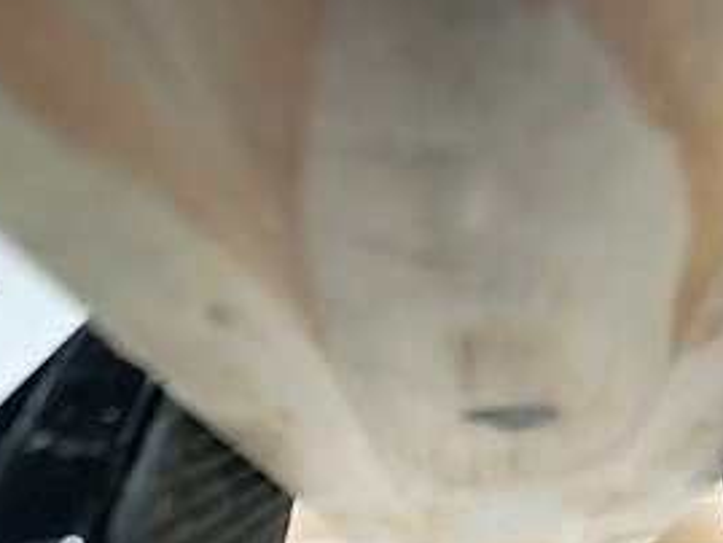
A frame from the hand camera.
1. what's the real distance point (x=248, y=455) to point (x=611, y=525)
Estimated: 3.3cm.
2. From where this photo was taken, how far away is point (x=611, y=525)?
Roughly 7.6cm.
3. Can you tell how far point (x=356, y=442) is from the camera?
Around 6.8cm.
